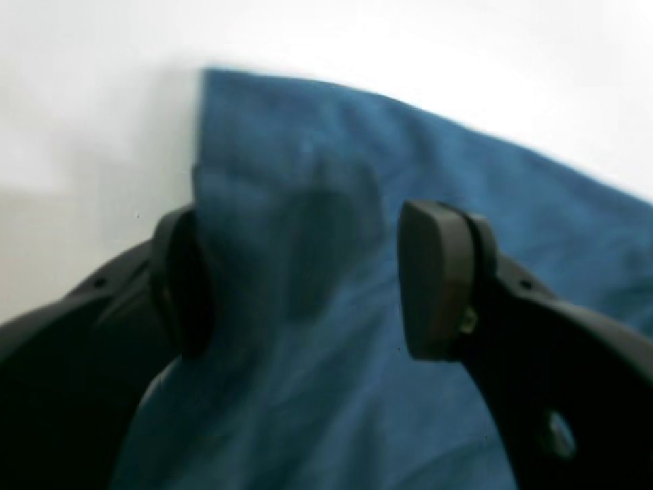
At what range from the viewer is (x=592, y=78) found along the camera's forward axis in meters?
0.165

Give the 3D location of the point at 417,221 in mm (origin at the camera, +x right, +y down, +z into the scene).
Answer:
(23, -6, 94)

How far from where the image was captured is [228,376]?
10.6 centimetres

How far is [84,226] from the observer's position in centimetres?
10.9

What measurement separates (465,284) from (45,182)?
119mm

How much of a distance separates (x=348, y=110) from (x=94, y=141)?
81 mm

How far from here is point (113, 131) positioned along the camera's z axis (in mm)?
113

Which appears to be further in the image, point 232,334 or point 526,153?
point 526,153

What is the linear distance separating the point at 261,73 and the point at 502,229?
10.1 cm

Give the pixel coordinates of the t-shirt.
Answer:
(557, 217)

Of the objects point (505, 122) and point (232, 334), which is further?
point (505, 122)

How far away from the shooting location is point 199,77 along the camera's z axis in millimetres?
121

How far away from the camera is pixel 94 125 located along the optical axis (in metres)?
0.112

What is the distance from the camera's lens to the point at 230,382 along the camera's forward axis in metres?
0.106

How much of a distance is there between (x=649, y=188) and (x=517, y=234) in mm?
90

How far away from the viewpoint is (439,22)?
0.480 ft

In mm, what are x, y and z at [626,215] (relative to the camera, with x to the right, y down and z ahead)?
(120, -12, 149)
